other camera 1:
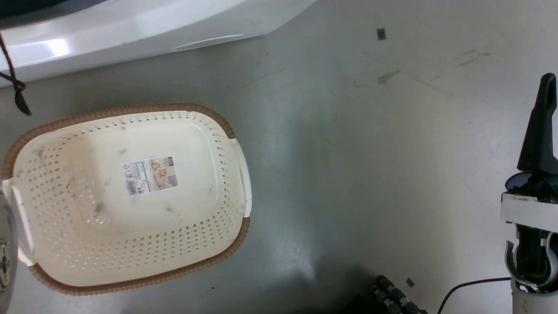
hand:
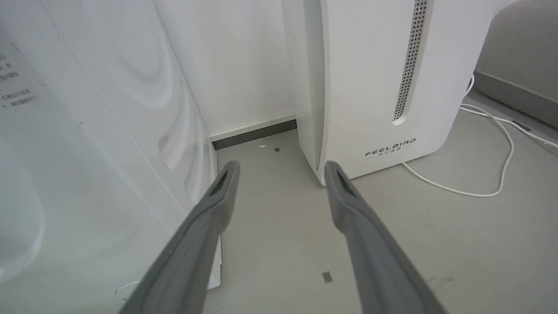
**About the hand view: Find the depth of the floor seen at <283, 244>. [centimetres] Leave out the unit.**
51.3

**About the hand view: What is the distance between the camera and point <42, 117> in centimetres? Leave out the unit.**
17.1

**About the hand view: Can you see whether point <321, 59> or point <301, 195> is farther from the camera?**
point <301, 195>

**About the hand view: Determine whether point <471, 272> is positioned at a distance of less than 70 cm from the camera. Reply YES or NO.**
YES

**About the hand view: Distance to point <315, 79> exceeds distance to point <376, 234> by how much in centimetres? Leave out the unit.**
36.1

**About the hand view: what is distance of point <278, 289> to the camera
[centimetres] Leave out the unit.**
44.0

